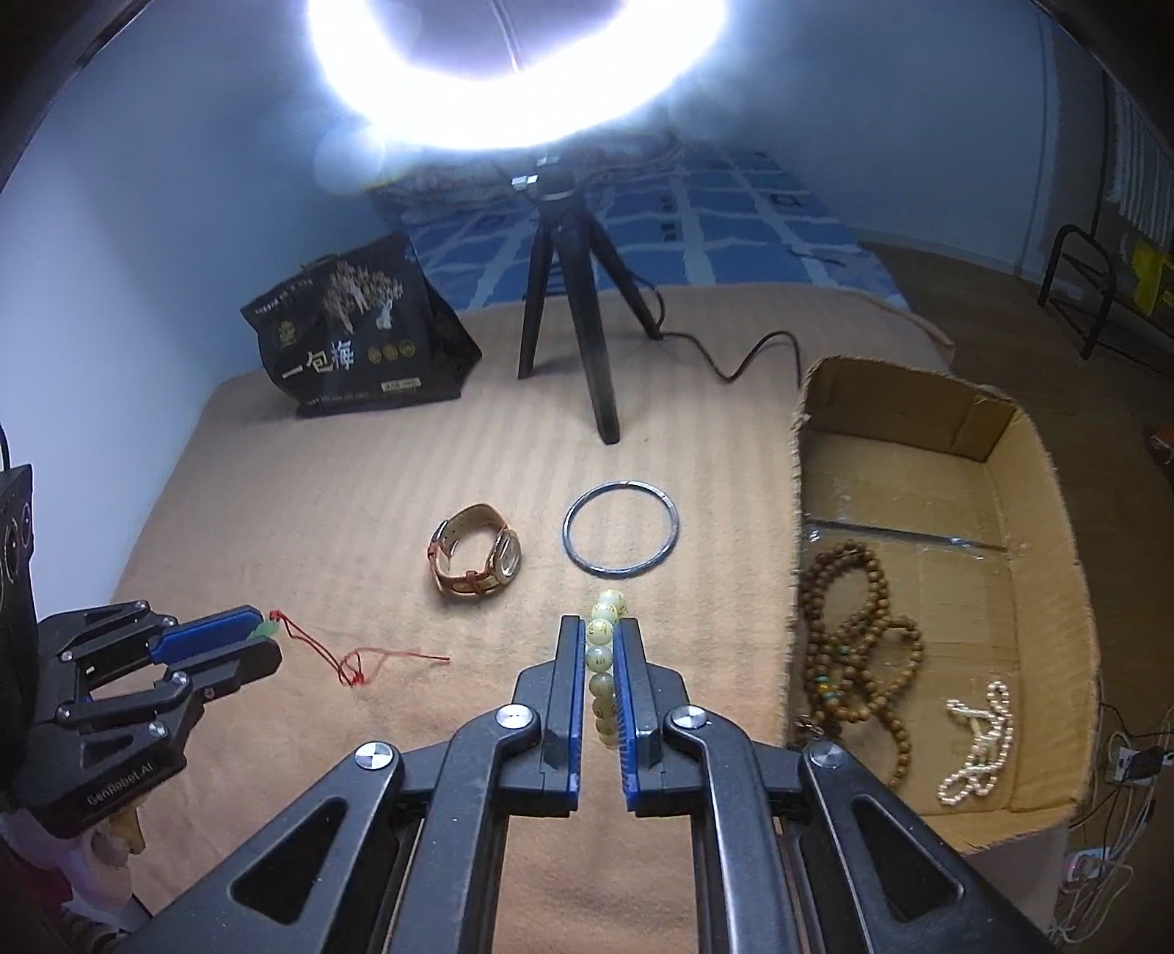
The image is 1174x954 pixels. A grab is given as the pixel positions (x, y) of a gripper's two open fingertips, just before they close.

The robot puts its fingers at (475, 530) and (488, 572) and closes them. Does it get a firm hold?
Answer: No

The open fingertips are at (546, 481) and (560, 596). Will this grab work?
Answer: No

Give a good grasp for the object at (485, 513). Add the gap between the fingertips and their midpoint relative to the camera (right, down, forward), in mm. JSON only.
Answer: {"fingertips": [[424, 592], [522, 517]], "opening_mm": 80, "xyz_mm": [-75, 28, 280]}

